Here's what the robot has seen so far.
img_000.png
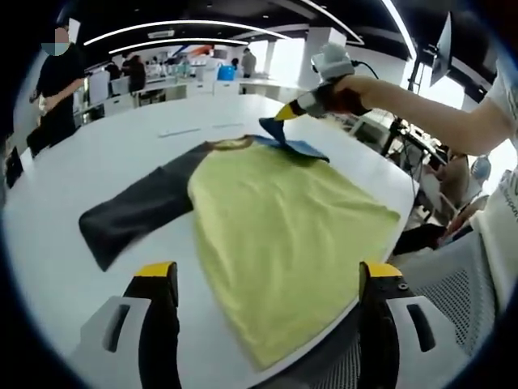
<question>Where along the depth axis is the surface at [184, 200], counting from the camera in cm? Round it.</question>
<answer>25 centimeters.</answer>
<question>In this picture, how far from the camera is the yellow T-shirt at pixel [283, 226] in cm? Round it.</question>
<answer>25 centimeters.</answer>
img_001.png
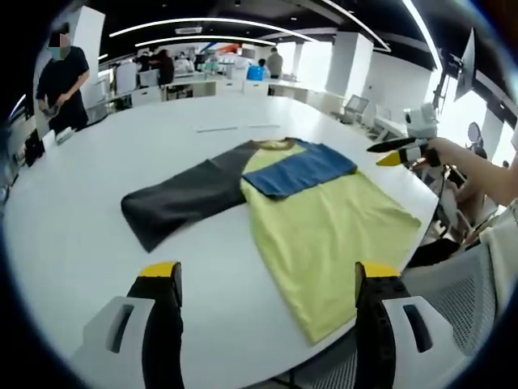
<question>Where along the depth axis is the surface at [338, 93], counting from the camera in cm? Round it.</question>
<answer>339 centimeters.</answer>
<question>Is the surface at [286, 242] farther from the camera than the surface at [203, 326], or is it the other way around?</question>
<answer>The surface at [286, 242].</answer>
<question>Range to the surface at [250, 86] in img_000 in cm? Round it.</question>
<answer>268 centimeters.</answer>
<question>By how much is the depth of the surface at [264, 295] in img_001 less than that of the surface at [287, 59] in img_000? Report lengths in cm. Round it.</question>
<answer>391 centimeters.</answer>
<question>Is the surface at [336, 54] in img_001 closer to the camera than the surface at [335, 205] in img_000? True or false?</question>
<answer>False.</answer>
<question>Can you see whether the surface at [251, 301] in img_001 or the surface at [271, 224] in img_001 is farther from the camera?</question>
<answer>The surface at [271, 224] in img_001.</answer>
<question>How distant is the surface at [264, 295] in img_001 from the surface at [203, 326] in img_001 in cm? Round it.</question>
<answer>7 centimeters.</answer>
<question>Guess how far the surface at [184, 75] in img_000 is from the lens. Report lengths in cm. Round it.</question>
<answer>408 centimeters.</answer>
